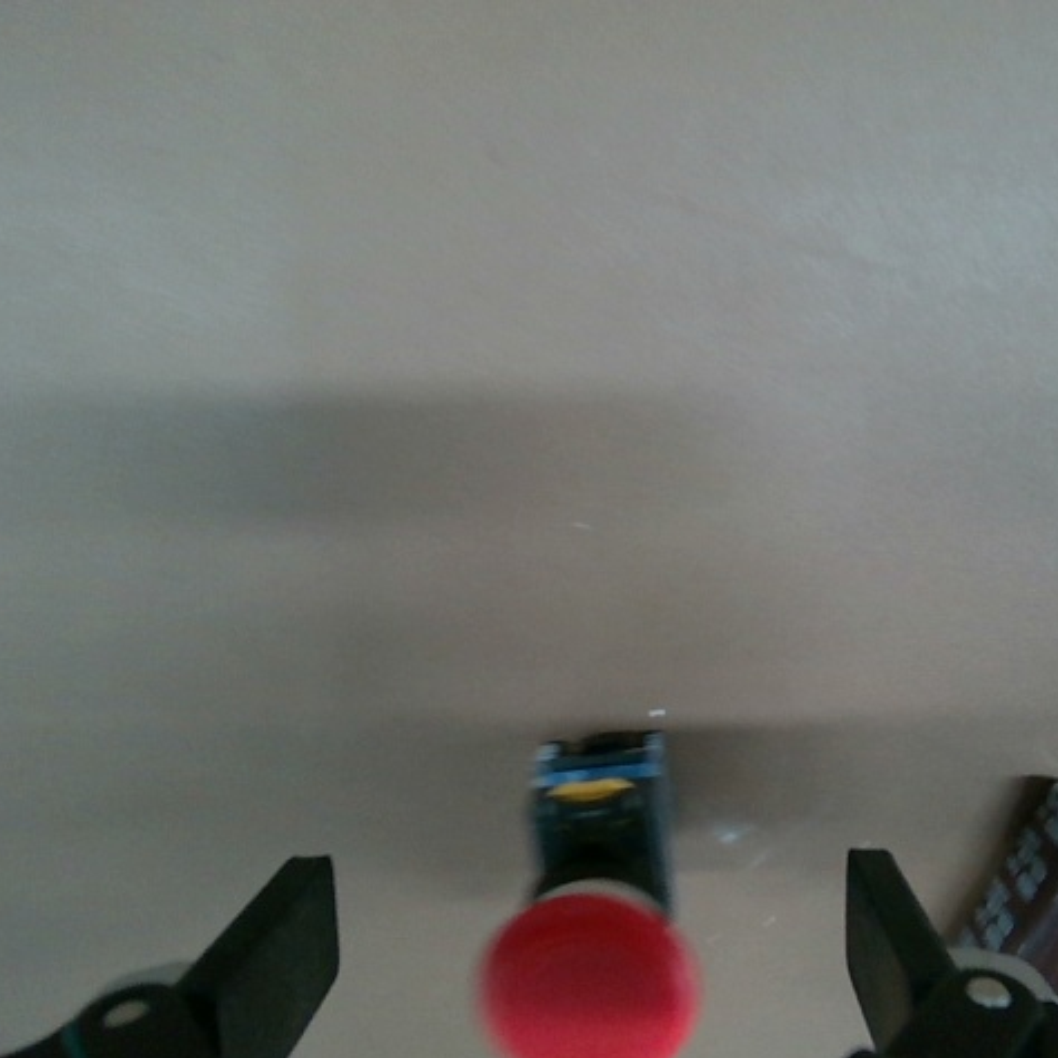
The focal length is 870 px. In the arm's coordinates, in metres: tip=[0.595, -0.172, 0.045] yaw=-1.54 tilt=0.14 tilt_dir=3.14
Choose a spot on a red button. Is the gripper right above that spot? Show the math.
Red button: at (590, 976)
Where the gripper would land: (595, 872)
Offset right in the picture: about 0.000 m
Offset up in the picture: about -0.007 m
Picture right, in the arm's axes = (cos(yaw), sin(yaw)) = (cos(-1.54), sin(-1.54)) = (0.031, -1.000)
Picture up, in the arm's axes = (-sin(yaw), cos(yaw)) = (1.000, 0.031)
Move = offset right * picture right + offset up * picture up = 0.000 * (0.031, -1.000) + (-0.007) * (1.000, 0.031) = (-0.007, 0.000) m
Target = tip + move = (0.595, -0.172) + (-0.007, 0.000) = (0.588, -0.172) m
Length of the move = sqrt((-0.007)^2 + 0.000^2) = 0.007 m
Lined up (within 0.02 m)? 0.007 < 0.02, so yes
